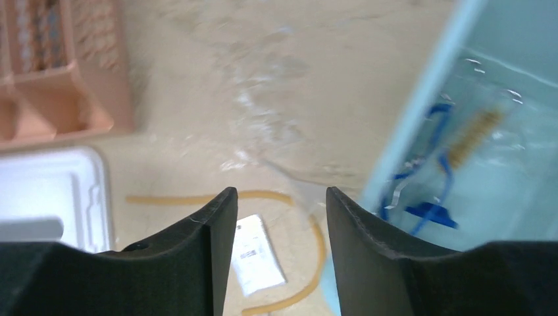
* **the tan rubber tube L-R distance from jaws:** left by 15.4 centimetres
